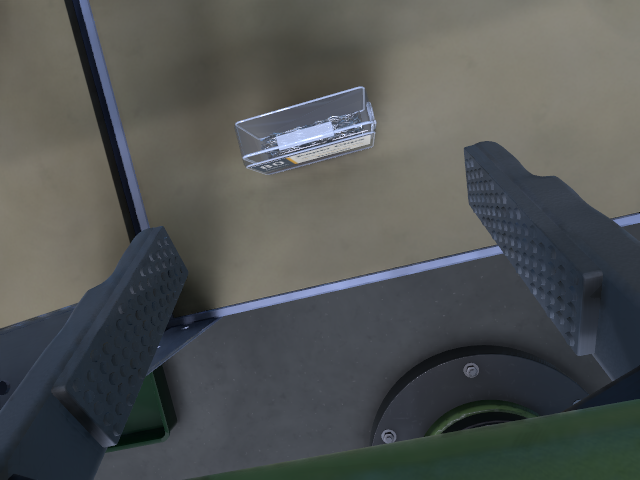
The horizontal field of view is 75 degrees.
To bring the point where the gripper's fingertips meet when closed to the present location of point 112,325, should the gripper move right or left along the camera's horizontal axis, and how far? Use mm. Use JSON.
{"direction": "left", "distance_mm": 52}

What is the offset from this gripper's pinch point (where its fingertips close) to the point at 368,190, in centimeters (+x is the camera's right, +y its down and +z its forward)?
(3.1, -2.1, 10.6)

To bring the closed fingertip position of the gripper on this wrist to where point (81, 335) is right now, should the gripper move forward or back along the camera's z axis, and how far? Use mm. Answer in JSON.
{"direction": "back", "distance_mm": 45}

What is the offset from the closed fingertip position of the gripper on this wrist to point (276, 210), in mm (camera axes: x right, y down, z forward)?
(-25, -10, 113)

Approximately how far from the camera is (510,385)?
0.700 meters

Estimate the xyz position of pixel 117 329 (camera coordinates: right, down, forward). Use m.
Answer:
(-0.053, 0.024, 0.109)

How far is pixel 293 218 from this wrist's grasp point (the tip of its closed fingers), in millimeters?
113

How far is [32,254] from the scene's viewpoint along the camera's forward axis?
0.280 m

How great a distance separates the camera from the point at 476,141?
24.3 cm

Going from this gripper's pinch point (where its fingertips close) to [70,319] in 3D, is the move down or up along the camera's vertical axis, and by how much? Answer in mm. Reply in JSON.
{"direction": "down", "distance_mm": 30}

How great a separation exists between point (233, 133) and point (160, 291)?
14.9 centimetres

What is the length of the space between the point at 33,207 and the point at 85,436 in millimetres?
238

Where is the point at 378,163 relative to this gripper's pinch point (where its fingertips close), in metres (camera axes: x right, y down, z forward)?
(0.037, -0.037, 0.104)

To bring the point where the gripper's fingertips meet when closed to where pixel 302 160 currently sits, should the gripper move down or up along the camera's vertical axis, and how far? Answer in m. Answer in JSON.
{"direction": "up", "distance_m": 0.035}

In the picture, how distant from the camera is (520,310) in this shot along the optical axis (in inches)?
28.87

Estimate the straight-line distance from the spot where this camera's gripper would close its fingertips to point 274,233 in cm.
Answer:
11.8

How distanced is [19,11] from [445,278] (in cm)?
66.9

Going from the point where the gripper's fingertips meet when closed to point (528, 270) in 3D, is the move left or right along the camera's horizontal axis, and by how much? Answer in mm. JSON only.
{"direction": "right", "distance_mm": 53}

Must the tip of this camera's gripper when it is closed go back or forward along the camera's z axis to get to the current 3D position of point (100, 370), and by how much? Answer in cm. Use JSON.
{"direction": "back", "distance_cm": 4.6}

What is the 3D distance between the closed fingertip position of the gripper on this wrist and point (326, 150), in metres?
0.079
